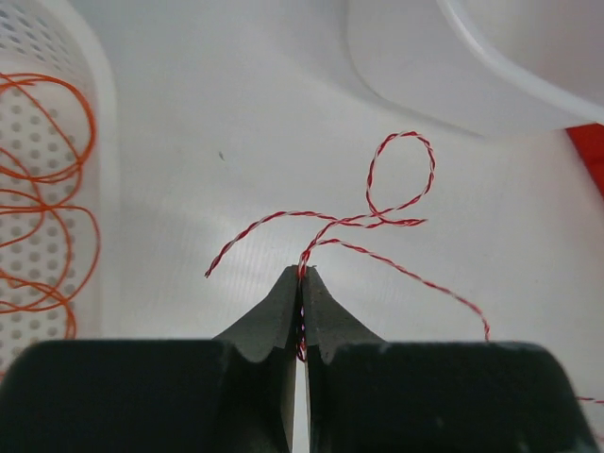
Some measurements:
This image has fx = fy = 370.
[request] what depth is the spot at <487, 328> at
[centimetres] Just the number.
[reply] 39.7
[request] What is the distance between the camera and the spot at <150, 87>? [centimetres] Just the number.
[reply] 28.9
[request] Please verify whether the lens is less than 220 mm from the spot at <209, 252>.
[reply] No
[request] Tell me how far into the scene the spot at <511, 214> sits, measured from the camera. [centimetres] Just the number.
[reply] 40.3
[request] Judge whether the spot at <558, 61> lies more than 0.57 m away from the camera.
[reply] No
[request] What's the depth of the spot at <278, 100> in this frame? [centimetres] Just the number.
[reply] 32.0
